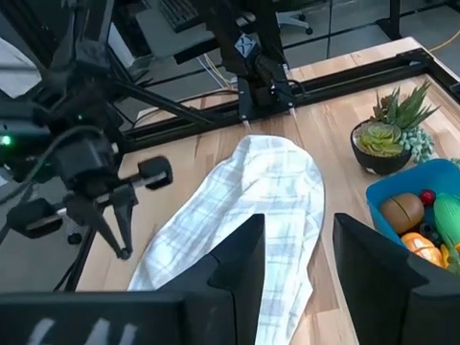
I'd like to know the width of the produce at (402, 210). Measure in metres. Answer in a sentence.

The real-world width of the produce at (402, 210) is close to 0.051 m.

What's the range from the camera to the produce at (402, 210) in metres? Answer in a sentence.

In camera coordinates, the produce at (402, 210) has a depth of 0.411 m.

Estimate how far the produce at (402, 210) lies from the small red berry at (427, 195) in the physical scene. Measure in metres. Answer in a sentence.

Measured point to point, the small red berry at (427, 195) and the produce at (402, 210) are 0.064 m apart.

